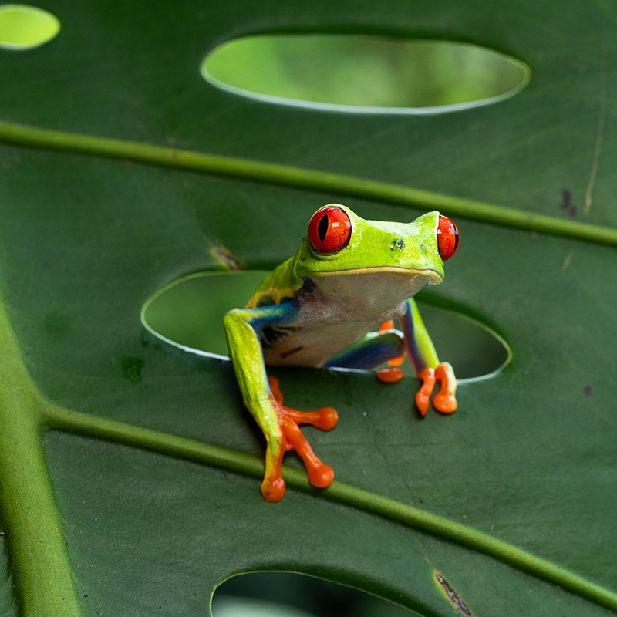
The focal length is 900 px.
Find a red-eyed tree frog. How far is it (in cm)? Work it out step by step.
Position in the image: (341, 323)
Edges: (261, 490), (429, 212)
Size in the image = √((429 − 261)² + (490 − 212)²) = 325 px
Real size ≈ 4.1 cm
Depth = focal length × real size / size in the image = 900 × 4.1 / 325 = 11.4 cm
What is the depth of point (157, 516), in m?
0.107
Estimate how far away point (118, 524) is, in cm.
10.5
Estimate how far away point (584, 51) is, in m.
0.135
